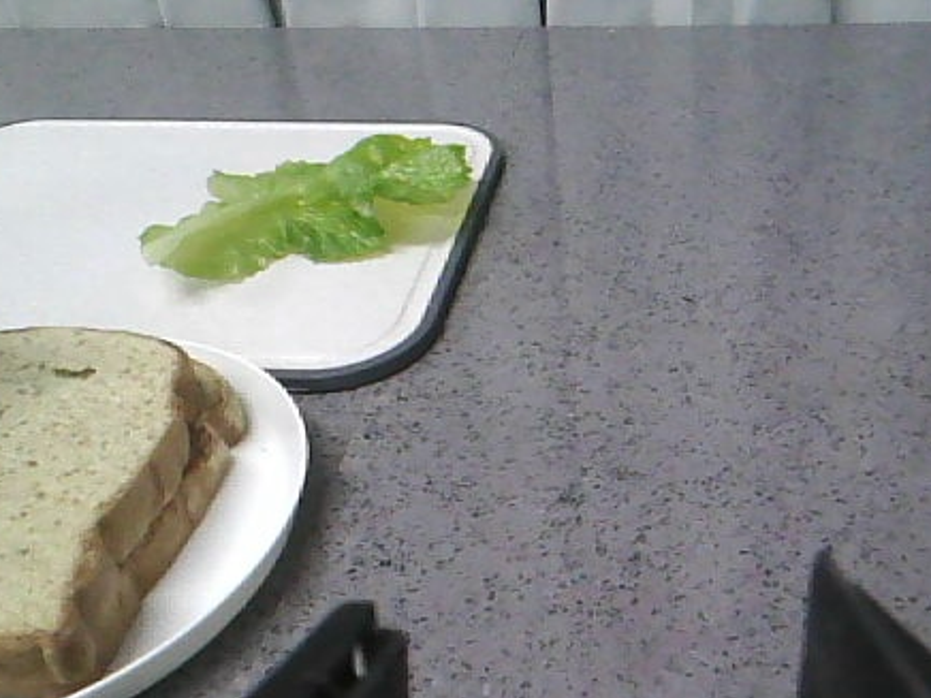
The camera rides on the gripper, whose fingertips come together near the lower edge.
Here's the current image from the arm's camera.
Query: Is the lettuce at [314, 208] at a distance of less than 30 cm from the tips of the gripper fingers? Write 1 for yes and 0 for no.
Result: 0
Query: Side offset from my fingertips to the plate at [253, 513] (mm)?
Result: 110 mm to the left
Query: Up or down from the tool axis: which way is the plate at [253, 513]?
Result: down
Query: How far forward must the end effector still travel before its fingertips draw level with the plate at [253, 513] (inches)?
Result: 8.2 in
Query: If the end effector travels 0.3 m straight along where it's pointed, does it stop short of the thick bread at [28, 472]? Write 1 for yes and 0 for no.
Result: 0
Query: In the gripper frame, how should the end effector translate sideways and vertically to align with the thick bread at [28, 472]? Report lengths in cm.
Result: 16.8 cm to the left / 6.5 cm down
